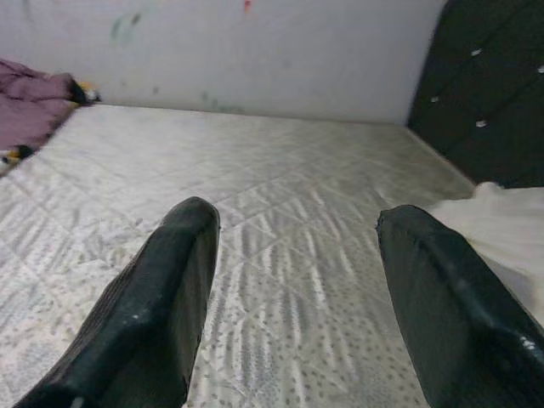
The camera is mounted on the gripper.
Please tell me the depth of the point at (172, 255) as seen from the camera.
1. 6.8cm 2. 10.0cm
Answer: 1.
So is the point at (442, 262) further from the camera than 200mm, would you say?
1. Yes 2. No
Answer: 2.
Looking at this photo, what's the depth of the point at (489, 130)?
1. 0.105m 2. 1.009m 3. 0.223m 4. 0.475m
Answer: 2.
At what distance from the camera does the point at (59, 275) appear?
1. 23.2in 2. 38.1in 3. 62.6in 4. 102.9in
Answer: 1.
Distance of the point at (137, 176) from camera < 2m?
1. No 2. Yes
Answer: 2.
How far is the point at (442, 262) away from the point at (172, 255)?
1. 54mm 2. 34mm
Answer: 1.
